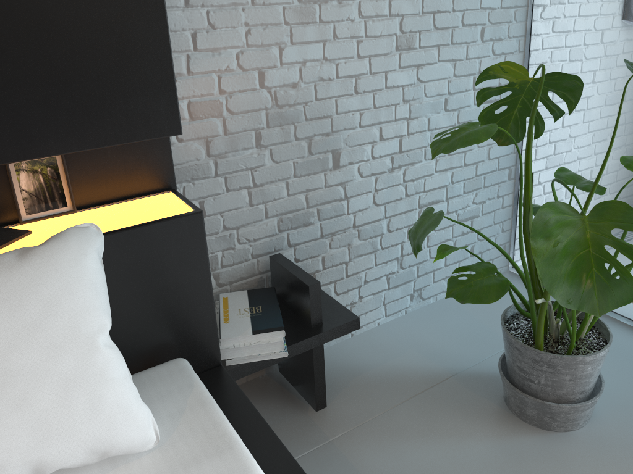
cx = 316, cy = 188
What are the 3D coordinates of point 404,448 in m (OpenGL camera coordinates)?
(0.25, -0.75, -1.57)

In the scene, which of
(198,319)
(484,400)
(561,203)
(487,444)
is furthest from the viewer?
(484,400)

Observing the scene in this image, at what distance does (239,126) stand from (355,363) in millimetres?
948

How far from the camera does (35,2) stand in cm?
111

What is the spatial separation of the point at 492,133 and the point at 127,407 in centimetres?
96

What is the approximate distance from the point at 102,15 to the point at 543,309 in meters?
1.34

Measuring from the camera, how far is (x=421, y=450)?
1563mm

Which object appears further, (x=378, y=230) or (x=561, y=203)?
(x=378, y=230)

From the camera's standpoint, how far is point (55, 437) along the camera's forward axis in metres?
0.91

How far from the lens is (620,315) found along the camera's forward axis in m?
2.12

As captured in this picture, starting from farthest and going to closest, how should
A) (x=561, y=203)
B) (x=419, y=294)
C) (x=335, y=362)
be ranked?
(x=419, y=294), (x=335, y=362), (x=561, y=203)

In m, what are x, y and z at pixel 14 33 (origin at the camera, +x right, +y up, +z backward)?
(-0.61, 0.31, -1.10)

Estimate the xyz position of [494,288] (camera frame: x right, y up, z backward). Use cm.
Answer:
(52, -29, -158)

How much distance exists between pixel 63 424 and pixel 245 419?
44 cm

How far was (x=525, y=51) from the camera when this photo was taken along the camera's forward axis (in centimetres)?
223

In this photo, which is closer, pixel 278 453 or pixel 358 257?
pixel 278 453

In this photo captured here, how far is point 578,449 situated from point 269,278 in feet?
3.41

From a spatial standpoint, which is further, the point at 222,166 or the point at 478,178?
the point at 478,178

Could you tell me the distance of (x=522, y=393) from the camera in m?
1.60

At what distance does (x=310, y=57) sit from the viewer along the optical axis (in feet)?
5.57

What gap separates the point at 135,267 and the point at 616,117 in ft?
5.63

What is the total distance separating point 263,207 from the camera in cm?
174

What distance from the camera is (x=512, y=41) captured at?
217cm
